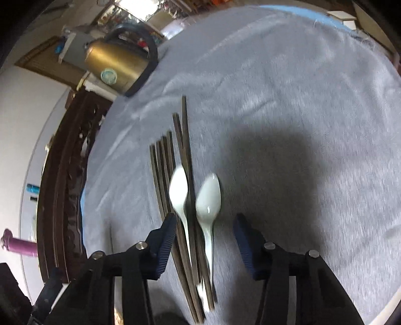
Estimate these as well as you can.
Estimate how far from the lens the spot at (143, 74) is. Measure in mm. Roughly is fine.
314 millimetres
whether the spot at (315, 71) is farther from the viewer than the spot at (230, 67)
no
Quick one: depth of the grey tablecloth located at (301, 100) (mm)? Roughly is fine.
105 millimetres
